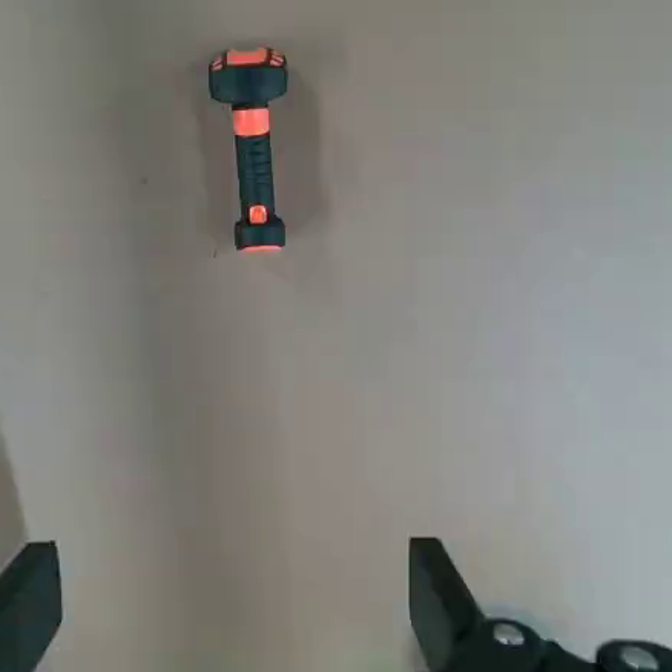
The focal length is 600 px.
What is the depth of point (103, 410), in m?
0.647
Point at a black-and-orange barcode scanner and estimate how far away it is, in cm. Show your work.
Position in the image: (247, 79)
Edge pixels: (247, 51), (247, 250)
Span in the image = 250 - 51 = 199 px
True span ≈ 17.0 cm
Distance = focal length * true span / span in the image = 600 * 17.0 / 199 = 51.3 cm
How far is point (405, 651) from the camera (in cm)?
70.3
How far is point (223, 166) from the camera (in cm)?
59.3
